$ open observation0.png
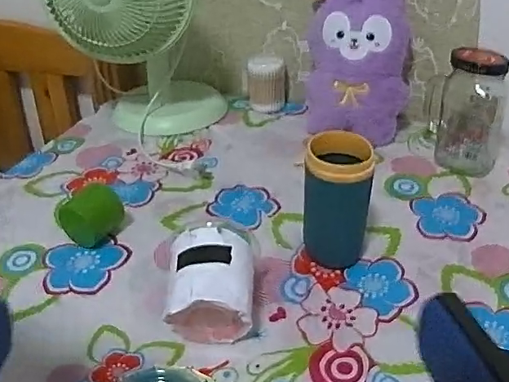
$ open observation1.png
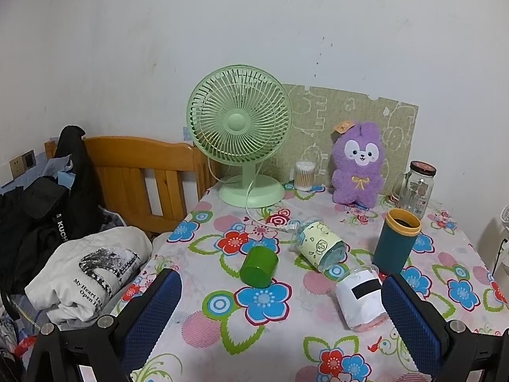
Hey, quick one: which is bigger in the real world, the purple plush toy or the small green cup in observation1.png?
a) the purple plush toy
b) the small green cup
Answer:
a) the purple plush toy
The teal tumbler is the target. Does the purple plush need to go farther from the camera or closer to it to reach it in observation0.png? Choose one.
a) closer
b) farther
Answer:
a) closer
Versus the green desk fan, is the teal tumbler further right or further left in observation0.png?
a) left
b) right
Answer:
b) right
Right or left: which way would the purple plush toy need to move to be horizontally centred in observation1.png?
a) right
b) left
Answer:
b) left
